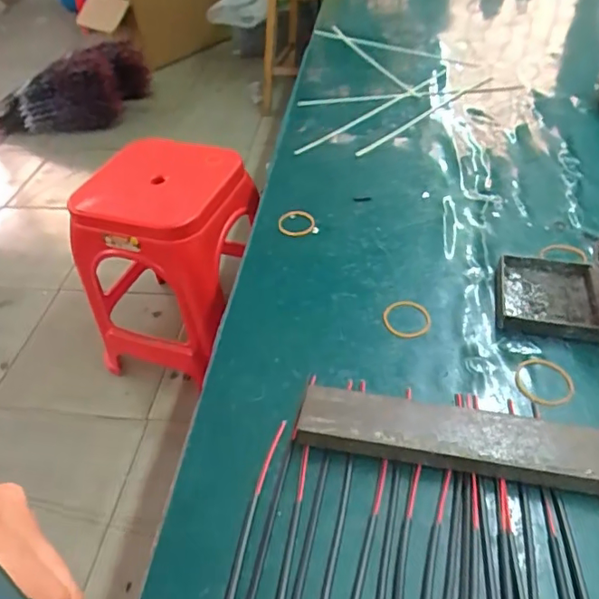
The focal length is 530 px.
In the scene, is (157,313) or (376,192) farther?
(157,313)

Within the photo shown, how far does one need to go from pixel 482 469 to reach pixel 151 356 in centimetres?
89.0

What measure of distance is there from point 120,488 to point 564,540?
37.51 inches

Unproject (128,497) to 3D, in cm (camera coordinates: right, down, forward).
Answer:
(-33.0, 38.3, 102.6)

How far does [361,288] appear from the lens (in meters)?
0.415

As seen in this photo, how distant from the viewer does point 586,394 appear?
1.096 feet

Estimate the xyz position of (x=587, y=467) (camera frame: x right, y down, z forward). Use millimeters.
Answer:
(153, 89, 281)

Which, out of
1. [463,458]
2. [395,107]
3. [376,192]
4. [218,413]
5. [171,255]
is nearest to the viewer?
[463,458]

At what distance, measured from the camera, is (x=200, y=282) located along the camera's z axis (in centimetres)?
95.6

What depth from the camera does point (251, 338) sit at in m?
0.379

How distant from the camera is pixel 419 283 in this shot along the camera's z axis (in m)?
0.413

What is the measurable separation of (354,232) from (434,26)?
857 mm

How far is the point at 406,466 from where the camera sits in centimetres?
30.8

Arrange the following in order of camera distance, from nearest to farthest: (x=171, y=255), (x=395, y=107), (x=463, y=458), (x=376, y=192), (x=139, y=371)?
(x=463, y=458)
(x=376, y=192)
(x=395, y=107)
(x=171, y=255)
(x=139, y=371)

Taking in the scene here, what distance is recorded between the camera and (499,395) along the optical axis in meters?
0.339

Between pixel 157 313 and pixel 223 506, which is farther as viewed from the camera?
pixel 157 313

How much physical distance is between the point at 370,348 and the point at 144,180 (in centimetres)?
76.6

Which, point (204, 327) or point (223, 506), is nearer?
point (223, 506)

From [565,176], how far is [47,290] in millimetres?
1300

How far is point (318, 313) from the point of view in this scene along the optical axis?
1.299 ft

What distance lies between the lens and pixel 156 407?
1.147m

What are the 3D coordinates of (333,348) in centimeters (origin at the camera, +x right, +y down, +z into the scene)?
(2.4, 3.4, 37.0)

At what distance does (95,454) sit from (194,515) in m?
0.926
